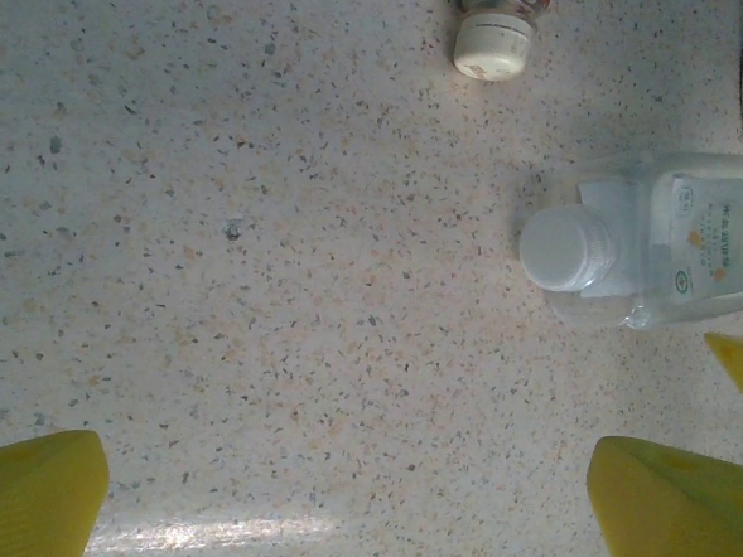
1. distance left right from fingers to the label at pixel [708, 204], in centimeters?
18.0 centimeters right
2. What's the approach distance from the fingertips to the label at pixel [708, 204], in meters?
About 0.169 meters
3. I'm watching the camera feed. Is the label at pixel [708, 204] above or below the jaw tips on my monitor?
Above
